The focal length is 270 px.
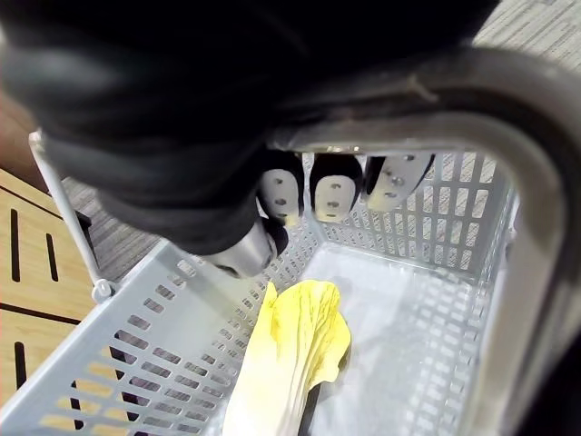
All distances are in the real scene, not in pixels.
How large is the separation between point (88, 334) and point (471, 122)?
0.748 ft

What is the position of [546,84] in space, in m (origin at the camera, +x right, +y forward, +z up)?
(0.039, 0.039, 0.021)

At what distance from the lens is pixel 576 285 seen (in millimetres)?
40

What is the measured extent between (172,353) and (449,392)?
249 millimetres

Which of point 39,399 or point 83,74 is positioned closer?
point 83,74

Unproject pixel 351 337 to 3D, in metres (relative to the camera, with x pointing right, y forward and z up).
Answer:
(0.075, 0.300, -0.119)

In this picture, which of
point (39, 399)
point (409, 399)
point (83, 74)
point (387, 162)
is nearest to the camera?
point (83, 74)

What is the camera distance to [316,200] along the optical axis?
100mm

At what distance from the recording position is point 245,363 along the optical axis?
26.9 centimetres

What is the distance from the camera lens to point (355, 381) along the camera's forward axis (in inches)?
10.85

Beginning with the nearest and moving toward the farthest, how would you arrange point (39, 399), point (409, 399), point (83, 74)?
point (83, 74), point (39, 399), point (409, 399)

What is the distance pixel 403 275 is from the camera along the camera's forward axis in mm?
321

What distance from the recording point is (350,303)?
0.32 meters

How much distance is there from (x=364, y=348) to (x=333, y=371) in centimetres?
4.7

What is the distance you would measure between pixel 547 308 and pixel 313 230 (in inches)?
12.22

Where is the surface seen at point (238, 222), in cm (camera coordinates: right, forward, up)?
(-1.3, 7.7, 0.2)

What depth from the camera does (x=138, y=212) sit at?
0.07 m

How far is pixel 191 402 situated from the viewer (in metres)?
0.26

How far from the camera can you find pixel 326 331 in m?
0.28

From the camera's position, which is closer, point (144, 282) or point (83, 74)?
point (83, 74)

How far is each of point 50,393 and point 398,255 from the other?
1.100 feet

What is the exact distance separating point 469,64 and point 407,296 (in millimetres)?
303
